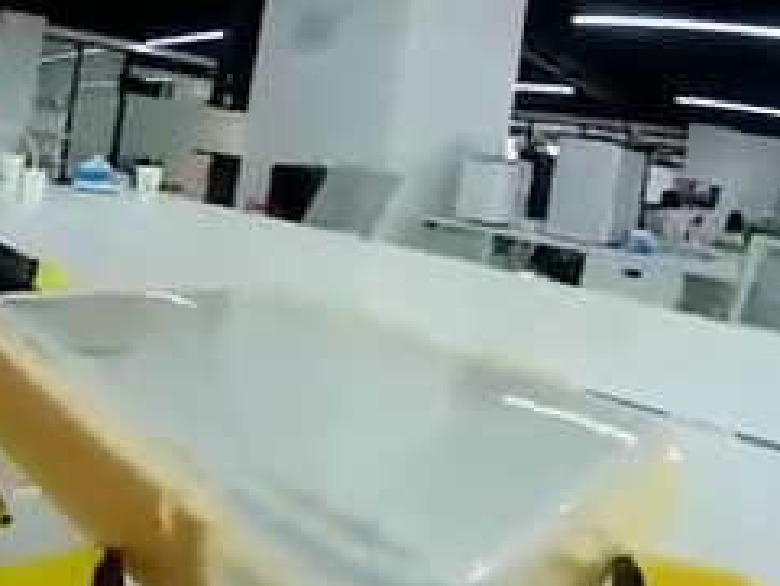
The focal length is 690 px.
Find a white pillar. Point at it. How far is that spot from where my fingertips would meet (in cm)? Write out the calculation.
Where the fingertips would meet: pixel (423, 546), depth ≈ 12.8 cm
White pillar: pixel (393, 46), depth ≈ 317.5 cm
Forward = object depth − fingertip depth = 317.5 − 12.8 = 304.7 cm
Right of the fingertips ≈ 11.5 cm
Down from the fingertips ≈ -111.7 cm
Straight-line distance = √(forward² + right² + down²) = √(304.7² + 11.5² + (-111.7)²) = 324.7 cm
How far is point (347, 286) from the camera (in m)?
0.854
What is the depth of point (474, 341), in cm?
65.8
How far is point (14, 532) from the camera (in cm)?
21.3
